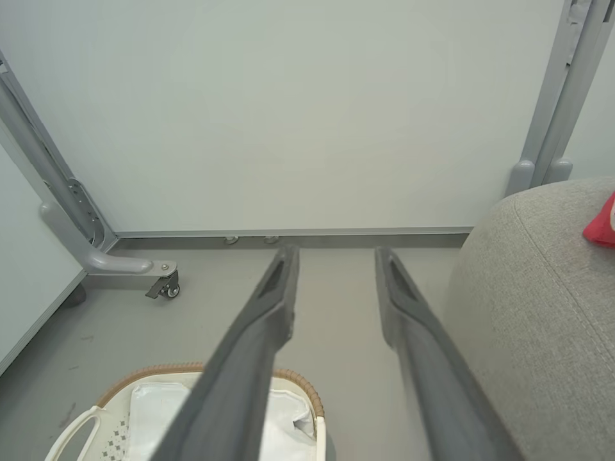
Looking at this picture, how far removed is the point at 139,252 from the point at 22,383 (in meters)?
0.374

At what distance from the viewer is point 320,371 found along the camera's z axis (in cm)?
55.1

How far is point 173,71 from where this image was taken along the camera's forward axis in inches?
22.08

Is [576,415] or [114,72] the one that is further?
[114,72]

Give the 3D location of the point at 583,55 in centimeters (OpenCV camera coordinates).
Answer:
(43.7, -27.9, 45.5)

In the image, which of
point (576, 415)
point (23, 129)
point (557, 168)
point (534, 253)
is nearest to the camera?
point (576, 415)

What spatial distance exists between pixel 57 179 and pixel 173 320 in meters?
0.413

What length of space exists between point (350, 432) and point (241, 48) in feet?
2.088

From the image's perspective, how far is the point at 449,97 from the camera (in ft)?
1.712

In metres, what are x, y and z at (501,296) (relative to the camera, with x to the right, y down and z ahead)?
(0.189, 0.064, 0.294)

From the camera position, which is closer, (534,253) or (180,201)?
(534,253)

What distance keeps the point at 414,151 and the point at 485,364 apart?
405 millimetres

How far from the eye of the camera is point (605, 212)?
242mm

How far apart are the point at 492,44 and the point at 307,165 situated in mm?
375

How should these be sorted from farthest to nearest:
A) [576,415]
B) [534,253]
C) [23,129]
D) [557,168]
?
[23,129] > [557,168] > [534,253] > [576,415]

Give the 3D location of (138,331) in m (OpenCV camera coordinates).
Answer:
(-0.355, 0.214, 0.676)

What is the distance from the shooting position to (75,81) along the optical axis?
594 millimetres

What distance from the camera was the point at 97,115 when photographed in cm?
63.4

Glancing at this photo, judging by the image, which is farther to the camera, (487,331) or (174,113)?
(174,113)

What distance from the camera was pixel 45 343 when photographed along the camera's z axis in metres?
0.685

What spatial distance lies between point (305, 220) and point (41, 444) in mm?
615

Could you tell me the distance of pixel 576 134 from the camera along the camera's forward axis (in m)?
0.525

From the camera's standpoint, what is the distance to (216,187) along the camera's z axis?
707 mm
